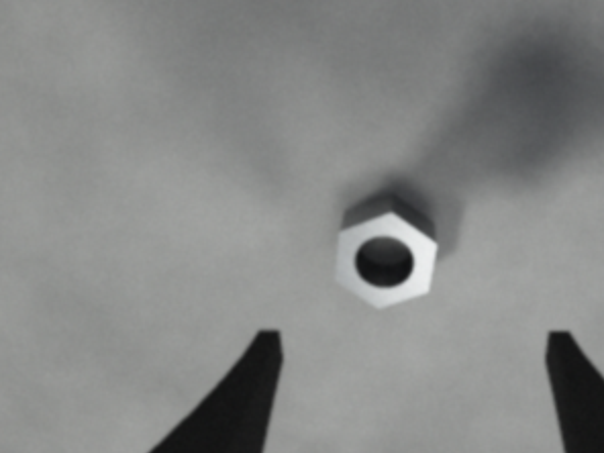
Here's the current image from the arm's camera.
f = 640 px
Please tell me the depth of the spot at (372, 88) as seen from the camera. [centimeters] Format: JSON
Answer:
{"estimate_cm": 16.4}
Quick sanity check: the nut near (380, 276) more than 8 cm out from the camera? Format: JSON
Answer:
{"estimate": true}
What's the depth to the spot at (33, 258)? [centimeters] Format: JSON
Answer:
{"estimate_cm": 20.3}
